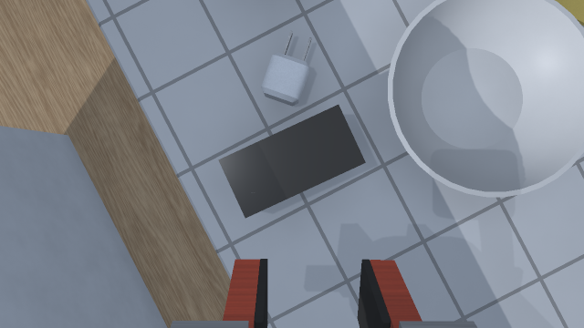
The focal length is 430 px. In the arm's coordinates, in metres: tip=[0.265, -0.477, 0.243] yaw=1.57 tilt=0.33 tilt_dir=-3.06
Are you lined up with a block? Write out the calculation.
Block: pixel (292, 161)
Spot straight below the gripper: (303, 223)
Gap right in the image ≈ -0.008 m
Gap up in the image ≈ 0.041 m
Image right, in the arm's axes = (cos(yaw), sin(yaw)) = (cos(1.57), sin(1.57)) = (0.001, 1.000)
Image up, in the arm's axes = (-sin(yaw), cos(yaw)) = (-1.000, 0.001)
Move = gap right × image right + gap up × image up = -0.008 × (0.001, 1.000) + 0.041 × (-1.000, 0.001) = (-0.041, -0.008) m
Goal = tip + move = (0.265, -0.477) + (-0.041, -0.008) = (0.224, -0.485) m
Length of the move = √((-0.041)² + (-0.008)²) = 0.042 m
Lined up (within 0.02 m)? 0.042 ≥ 0.02, so no
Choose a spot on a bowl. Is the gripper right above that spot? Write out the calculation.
Bowl: pixel (490, 94)
Spot straight below the gripper: (303, 223)
Gap right in the image ≈ 0.120 m
Gap up in the image ≈ 0.087 m
Image right, in the arm's axes = (cos(yaw), sin(yaw)) = (cos(1.57), sin(1.57)) = (0.001, 1.000)
Image up, in the arm's axes = (-sin(yaw), cos(yaw)) = (-1.000, 0.001)
Move = gap right × image right + gap up × image up = 0.120 × (0.001, 1.000) + 0.087 × (-1.000, 0.001) = (-0.087, 0.120) m
Goal = tip + move = (0.265, -0.477) + (-0.087, 0.120) = (0.178, -0.357) m
Length of the move = √((-0.087)² + 0.120²) = 0.148 m
Lined up (within 0.02 m)? 0.148 ≥ 0.02, so no
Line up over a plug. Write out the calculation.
Plug: pixel (286, 76)
Spot straight below the gripper: (303, 223)
Gap right in the image ≈ -0.013 m
Gap up in the image ≈ 0.094 m
Image right, in the arm's axes = (cos(yaw), sin(yaw)) = (cos(1.57), sin(1.57)) = (0.001, 1.000)
Image up, in the arm's axes = (-sin(yaw), cos(yaw)) = (-1.000, 0.001)
Move = gap right × image right + gap up × image up = -0.013 × (0.001, 1.000) + 0.094 × (-1.000, 0.001) = (-0.094, -0.013) m
Goal = tip + move = (0.265, -0.477) + (-0.094, -0.013) = (0.171, -0.490) m
Length of the move = √((-0.094)² + (-0.013)²) = 0.095 m
Lined up before moving (within 0.02 m)? 0.095 ≥ 0.02, so no
